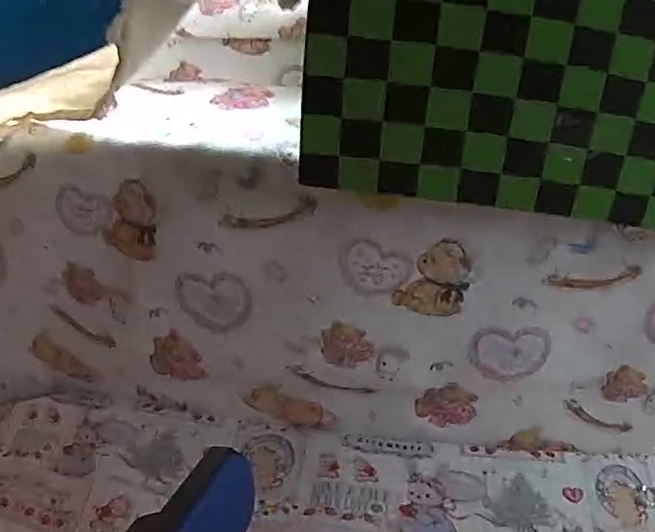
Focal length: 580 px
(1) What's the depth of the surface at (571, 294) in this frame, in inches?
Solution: 8.6
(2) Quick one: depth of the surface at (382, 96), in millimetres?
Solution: 171
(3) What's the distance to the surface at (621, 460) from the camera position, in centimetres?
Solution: 25.4
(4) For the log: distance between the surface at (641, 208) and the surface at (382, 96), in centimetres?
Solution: 9.5
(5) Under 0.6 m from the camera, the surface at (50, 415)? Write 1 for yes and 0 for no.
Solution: 1
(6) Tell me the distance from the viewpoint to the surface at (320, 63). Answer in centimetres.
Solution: 16.9
